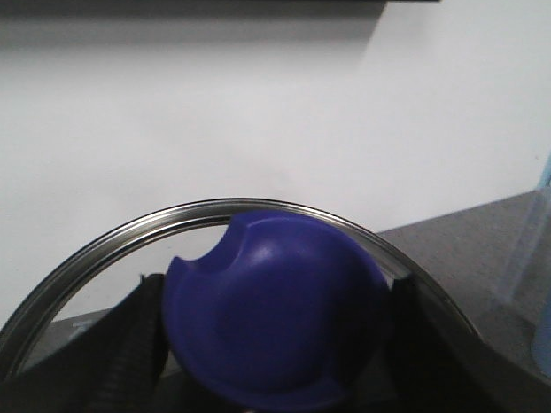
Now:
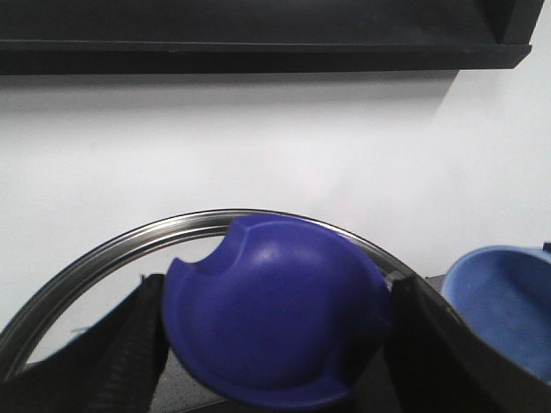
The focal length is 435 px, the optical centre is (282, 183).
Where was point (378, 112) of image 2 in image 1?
[300, 54]
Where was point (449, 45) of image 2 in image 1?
out of view
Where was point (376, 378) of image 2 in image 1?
on the gripper
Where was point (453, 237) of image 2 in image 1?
[385, 188]
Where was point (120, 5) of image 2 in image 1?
out of view
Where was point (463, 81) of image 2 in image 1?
[391, 17]
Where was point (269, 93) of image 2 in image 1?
[169, 30]
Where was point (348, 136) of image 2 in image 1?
[268, 82]
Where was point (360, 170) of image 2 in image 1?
[285, 120]
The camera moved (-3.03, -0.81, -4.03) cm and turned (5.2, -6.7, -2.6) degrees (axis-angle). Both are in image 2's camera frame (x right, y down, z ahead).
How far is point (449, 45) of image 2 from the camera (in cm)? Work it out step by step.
In image 1: out of view, so can't triangulate
Estimated depth ≈ 37.0 cm
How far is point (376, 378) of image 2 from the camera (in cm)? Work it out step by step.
In image 1: it moves with the camera, so can't triangulate
Estimated depth ≈ 9.5 cm
